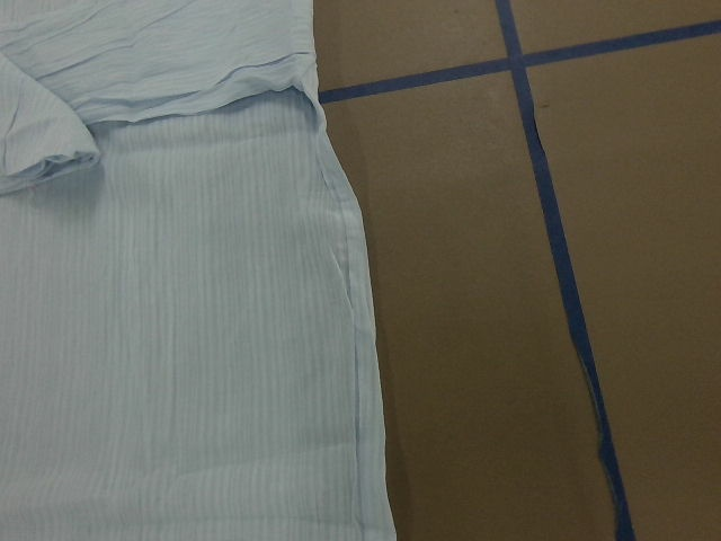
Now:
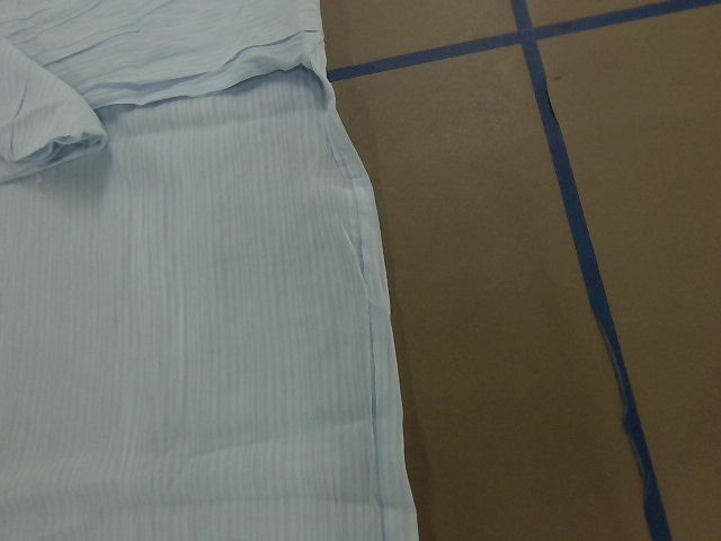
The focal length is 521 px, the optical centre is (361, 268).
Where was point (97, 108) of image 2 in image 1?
[90, 124]
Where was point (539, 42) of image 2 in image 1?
[527, 69]
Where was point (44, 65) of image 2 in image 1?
[37, 79]
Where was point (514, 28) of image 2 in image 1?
[504, 55]
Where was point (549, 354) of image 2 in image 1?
[529, 381]
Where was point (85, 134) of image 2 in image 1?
[77, 153]
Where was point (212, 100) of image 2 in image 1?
[204, 119]
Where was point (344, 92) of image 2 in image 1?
[335, 114]
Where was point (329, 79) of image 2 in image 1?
[320, 101]
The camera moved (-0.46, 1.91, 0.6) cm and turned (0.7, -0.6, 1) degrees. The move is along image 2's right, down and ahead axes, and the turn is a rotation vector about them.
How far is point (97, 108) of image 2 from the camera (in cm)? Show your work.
Same point in image 1: (90, 124)
Lens distortion: small
Corrected for the turn = (90, 124) rotated by (-0.7, 0.6, -1) degrees = (95, 136)
Parallax in y = 136 - 108 = 28 px
Pixels from centre = 136 - 268 = -132 px
Depth = (focal length · move down - pixels from centre · move ahead) / parallax = (521 · 1.91 - (-132) · 0.6) / 28 = (995.11 - (-79.2)) / 28 = 1074.31 / 28 = 38.4 cm
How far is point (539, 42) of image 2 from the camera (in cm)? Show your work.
Same point in image 1: (527, 69)
Lens distortion: small
Corrected for the turn = (527, 69) rotated by (-0.7, 0.6, -1) degrees = (529, 73)
Parallax in y = 73 - 42 = 31 px
Pixels from centre = 73 - 268 = -195 px
Depth = (focal length · move down - pixels from centre · move ahead) / parallax = (521 · 1.91 - (-195) · 0.6) / 31 = (995.11 - (-117)) / 31 = 1112.11 / 31 = 35.9 cm
